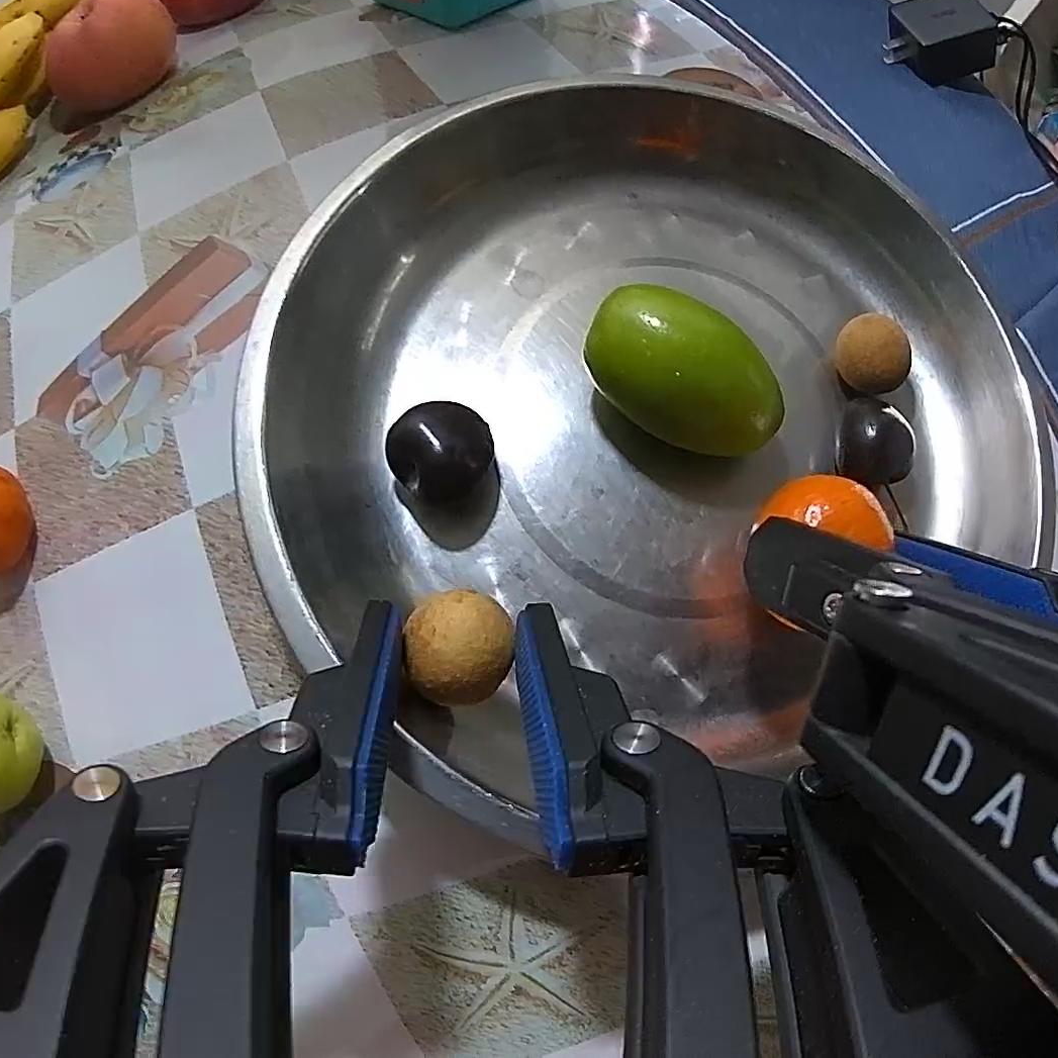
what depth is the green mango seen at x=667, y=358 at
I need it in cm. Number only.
14.3
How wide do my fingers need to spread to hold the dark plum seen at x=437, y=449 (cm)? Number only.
2.6
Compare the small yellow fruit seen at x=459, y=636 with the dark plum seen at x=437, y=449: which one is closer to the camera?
small yellow fruit
